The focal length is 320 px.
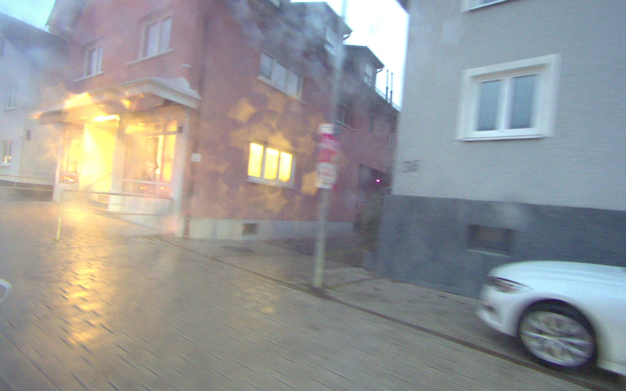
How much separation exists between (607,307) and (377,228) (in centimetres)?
487

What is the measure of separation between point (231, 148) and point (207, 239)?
8.67ft

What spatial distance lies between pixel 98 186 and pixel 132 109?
4749 mm

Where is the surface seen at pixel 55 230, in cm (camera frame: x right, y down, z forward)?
(-584, 58, 726)

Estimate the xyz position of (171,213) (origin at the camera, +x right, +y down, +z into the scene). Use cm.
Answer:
(-372, 23, 838)

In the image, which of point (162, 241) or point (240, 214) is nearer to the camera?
point (162, 241)

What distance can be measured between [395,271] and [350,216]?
9.54 meters

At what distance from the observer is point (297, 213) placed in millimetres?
12468

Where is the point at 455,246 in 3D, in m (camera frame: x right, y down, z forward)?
(2.57, 0.75, 5.87)

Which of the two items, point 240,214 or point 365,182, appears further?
point 365,182

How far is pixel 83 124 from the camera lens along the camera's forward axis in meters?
11.9

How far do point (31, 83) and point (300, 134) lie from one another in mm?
13815

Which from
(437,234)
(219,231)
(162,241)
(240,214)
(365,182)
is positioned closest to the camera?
(437,234)

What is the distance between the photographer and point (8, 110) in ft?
53.7

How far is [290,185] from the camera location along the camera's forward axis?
12193 millimetres

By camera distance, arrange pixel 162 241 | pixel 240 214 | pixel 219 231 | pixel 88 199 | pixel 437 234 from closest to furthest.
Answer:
pixel 437 234 < pixel 162 241 < pixel 219 231 < pixel 240 214 < pixel 88 199

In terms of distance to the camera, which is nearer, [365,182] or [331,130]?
[331,130]

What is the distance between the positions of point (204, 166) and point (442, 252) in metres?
6.41

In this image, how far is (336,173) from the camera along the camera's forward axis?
5.38 m

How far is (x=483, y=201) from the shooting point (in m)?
5.59

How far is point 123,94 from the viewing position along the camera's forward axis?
7.97m

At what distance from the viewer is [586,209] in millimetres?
4719

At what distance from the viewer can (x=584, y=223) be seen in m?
4.71
